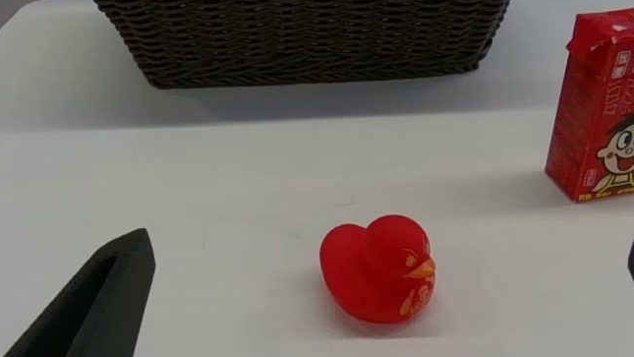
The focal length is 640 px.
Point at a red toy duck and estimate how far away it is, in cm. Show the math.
Location: (378, 267)
Edge pixels: (324, 284), (434, 260)
Size in pixels = sqrt((434 - 324)^2 + (284 - 260)^2) = 113 px
Real size ≈ 4.4 cm
Distance from the camera = focal length * real size / size in pixels = 640 * 4.4 / 113 = 24.9 cm
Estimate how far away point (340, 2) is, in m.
0.374
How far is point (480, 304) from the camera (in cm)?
26.9
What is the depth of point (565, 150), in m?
0.321
